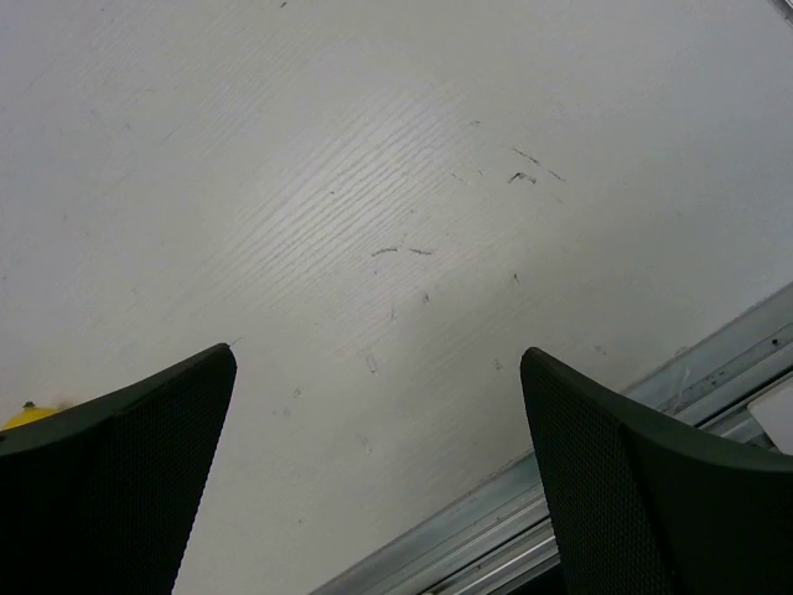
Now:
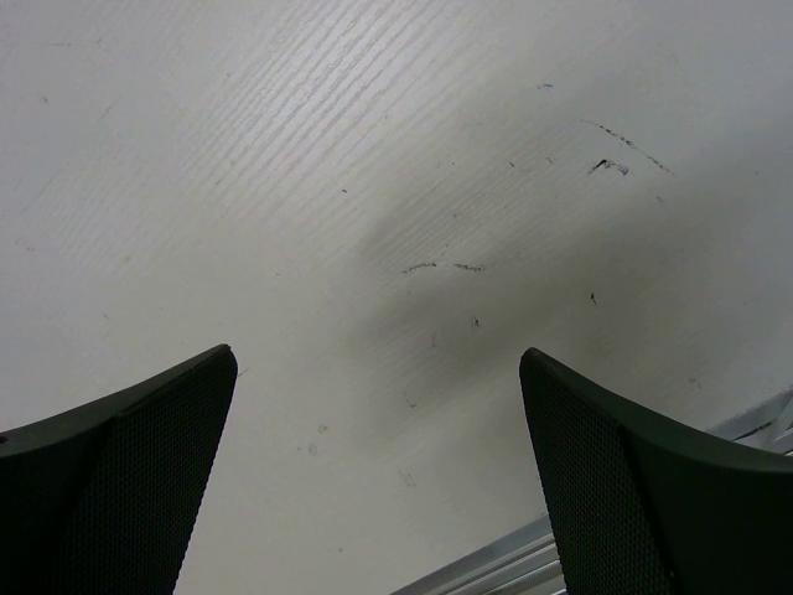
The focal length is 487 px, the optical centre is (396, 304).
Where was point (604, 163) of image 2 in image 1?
[518, 175]
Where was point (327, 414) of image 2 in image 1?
[302, 379]
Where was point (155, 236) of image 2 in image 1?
[186, 225]
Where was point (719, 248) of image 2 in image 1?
[607, 239]
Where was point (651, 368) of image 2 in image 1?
[565, 338]
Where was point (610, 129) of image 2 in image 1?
[522, 152]
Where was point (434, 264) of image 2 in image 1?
[395, 249]
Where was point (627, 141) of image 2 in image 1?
[534, 160]
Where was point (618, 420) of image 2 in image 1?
on the gripper
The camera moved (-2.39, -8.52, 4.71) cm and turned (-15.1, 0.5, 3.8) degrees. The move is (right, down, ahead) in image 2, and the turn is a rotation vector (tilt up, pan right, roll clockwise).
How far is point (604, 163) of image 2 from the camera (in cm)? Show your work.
Same point in image 1: (518, 175)
Lens distortion: small
With the camera's turn undone = (518, 175) rotated by (15.1, -0.5, -3.8) degrees = (513, 15)
Disparity in y = 15 - 163 = -148 px
Pixels from centre = 15 - 304 = -289 px
Depth = (focal length * move down - pixels from centre * move ahead) / disparity = (487 * (-8.52) - (-289) * 4.71) / (-148) = (-4149.24 - (-1361.19)) / (-148) = -2788.05 / (-148) = 18.8 cm
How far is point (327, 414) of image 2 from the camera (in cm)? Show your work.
Same point in image 1: (302, 379)
Lens distortion: small
With the camera's turn undone = (302, 379) rotated by (15.1, -0.5, -3.8) degrees = (299, 256)
Disparity in y = 256 - 414 = -158 px
Pixels from centre = 256 - 304 = -48 px
Depth = (focal length * move down - pixels from centre * move ahead) / disparity = (487 * (-8.52) - (-48) * 4.71) / (-158) = (-4149.24 - (-226.08)) / (-158) = -3923.16 / (-158) = 24.8 cm
